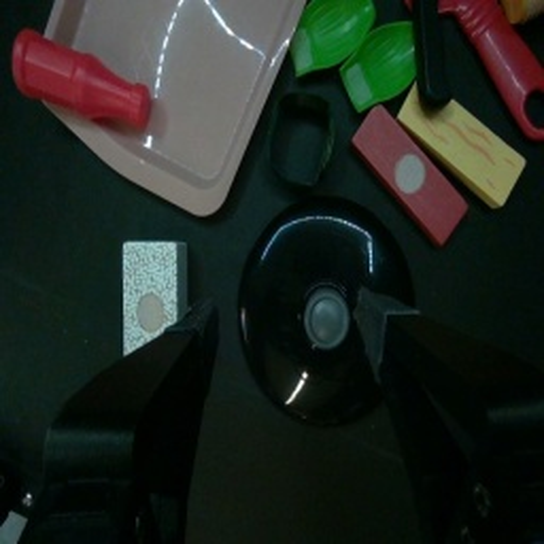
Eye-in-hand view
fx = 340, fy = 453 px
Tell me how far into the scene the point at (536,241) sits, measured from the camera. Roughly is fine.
204 mm
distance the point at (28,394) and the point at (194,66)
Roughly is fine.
209 mm
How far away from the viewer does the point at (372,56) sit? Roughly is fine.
203 mm
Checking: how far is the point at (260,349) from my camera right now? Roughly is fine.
215 mm
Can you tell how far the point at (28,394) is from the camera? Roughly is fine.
239 mm
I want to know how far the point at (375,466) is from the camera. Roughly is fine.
216 mm
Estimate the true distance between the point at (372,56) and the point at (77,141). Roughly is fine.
201 mm
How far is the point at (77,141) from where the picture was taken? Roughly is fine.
230 mm
